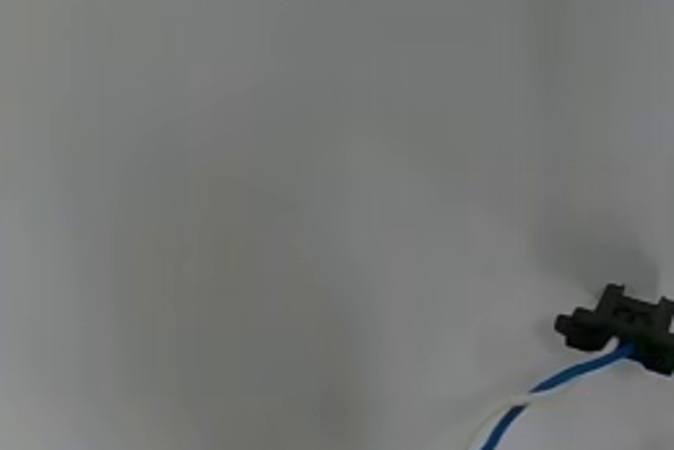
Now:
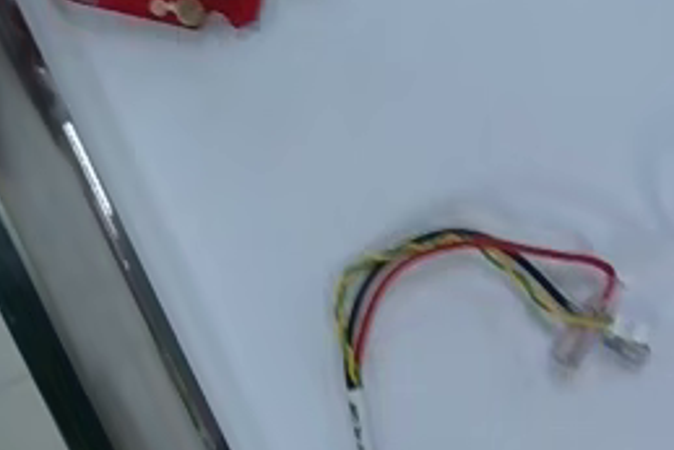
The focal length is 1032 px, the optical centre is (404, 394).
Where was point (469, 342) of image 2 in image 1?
out of view
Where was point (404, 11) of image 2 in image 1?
out of view
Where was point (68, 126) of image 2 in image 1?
out of view
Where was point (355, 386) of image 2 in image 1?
out of view
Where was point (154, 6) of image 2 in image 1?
out of view
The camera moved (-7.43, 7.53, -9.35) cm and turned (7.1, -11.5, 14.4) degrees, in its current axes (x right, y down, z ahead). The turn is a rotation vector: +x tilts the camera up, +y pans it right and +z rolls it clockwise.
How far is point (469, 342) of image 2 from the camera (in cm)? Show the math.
Match in image 1: out of view, so can't triangulate
Depth: about 24.2 cm
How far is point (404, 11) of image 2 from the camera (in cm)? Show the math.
Match in image 1: out of view, so can't triangulate
Depth: about 22.7 cm
